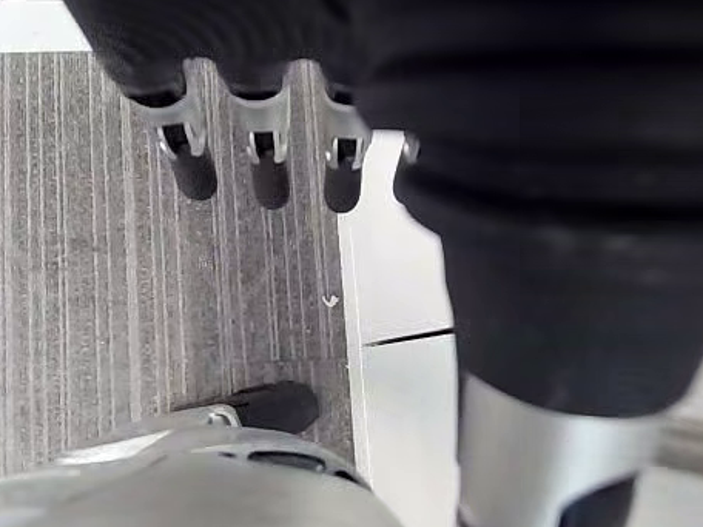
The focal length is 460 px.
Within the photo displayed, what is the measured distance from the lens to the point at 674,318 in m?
0.069

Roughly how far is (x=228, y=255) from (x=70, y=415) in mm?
275

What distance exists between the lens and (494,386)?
82mm

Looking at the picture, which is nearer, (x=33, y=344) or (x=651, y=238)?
(x=651, y=238)

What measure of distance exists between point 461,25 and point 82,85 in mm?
707

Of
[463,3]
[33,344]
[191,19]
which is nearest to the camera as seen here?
[463,3]

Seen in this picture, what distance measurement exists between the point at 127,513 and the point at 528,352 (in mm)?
126

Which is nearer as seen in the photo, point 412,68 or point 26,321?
point 412,68

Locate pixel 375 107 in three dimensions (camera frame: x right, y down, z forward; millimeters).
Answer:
(4, -24, 72)

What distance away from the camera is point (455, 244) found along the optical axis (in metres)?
0.072

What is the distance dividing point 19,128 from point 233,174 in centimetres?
28.3

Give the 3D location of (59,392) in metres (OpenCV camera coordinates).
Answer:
(-0.360, 0.158, 0.569)

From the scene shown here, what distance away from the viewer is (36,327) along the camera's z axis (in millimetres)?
573

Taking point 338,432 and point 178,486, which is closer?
point 178,486

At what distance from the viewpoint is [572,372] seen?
0.241 feet

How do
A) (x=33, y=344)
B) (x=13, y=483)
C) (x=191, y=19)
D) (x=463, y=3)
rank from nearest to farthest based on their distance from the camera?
(x=463, y=3)
(x=191, y=19)
(x=13, y=483)
(x=33, y=344)

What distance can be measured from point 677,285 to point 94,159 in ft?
2.227

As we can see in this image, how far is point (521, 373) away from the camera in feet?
0.250

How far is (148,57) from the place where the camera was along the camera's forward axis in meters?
0.086

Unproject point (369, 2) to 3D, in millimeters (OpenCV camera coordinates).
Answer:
(2, -34, 60)

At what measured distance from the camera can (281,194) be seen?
0.204m

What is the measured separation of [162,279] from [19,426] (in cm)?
24.1

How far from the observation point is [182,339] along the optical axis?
59.6cm
